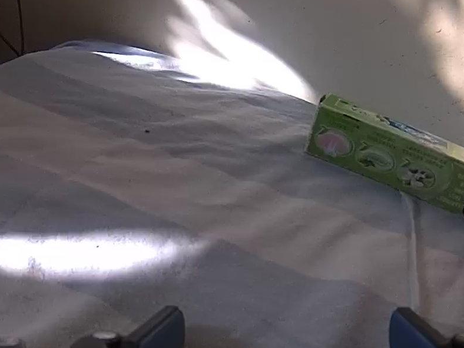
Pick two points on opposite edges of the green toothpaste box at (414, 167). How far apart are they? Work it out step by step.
True size ≈ 4.4 cm
Opposite edges: (404, 192), (428, 133)
Size in pixels = √((428 - 404)² + (192 - 133)²) = 64 px
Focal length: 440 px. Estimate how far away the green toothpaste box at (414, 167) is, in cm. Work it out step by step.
Depth = focal length · true size / size in pixels = 440 · 4.4 / 64 = 30.3 cm
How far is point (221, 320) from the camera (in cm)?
16.7
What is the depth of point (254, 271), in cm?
19.4
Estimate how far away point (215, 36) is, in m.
0.398
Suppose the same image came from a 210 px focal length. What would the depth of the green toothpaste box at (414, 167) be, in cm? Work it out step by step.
Depth = focal length · true size / size in pixels = 210 · 4.4 / 64 = 14.4 cm
